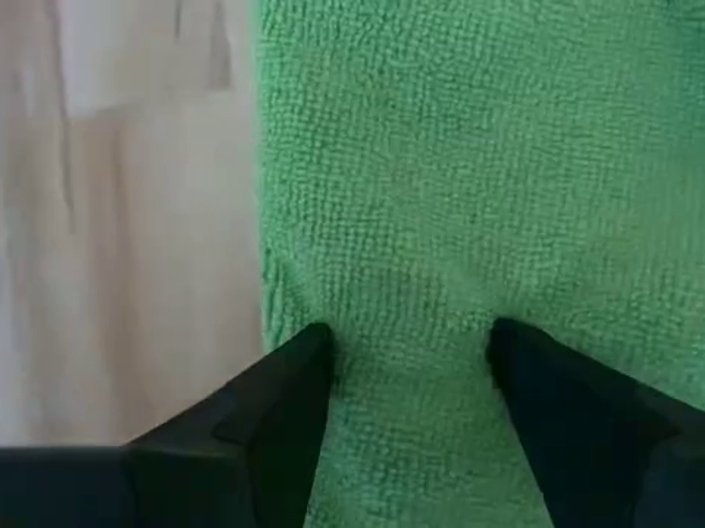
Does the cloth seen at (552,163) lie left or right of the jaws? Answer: Right, judging by the image.
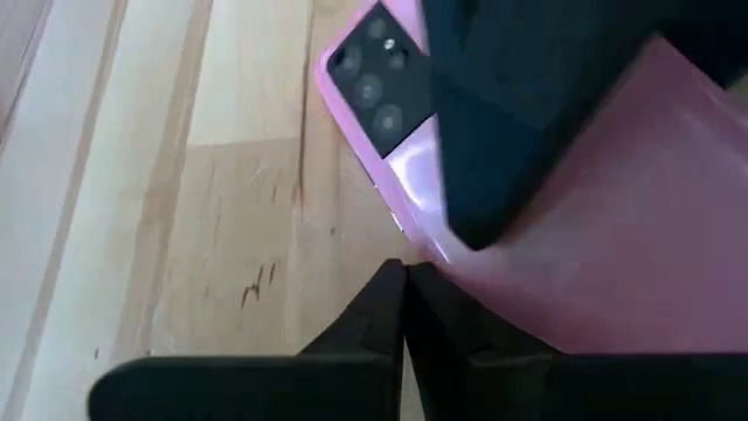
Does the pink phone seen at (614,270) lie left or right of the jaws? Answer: Right, judging by the image.
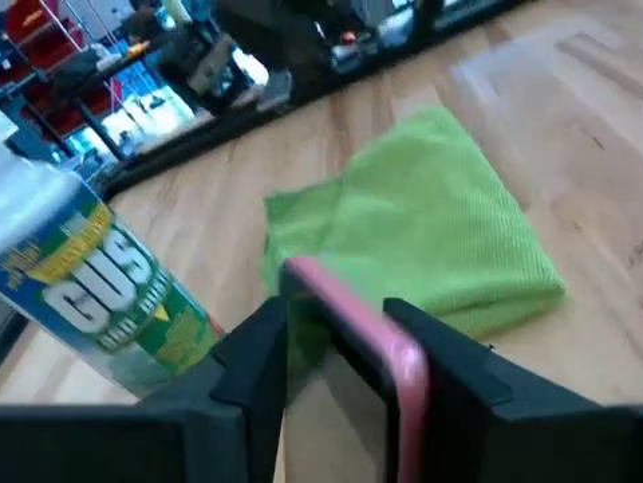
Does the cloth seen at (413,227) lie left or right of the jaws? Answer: Right, judging by the image.
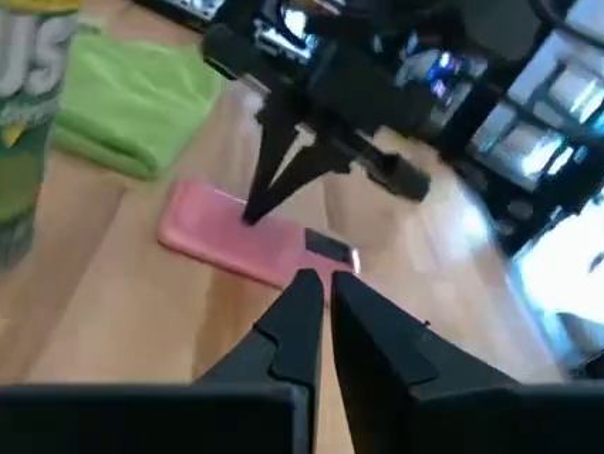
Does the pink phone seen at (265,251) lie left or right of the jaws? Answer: Left, judging by the image.
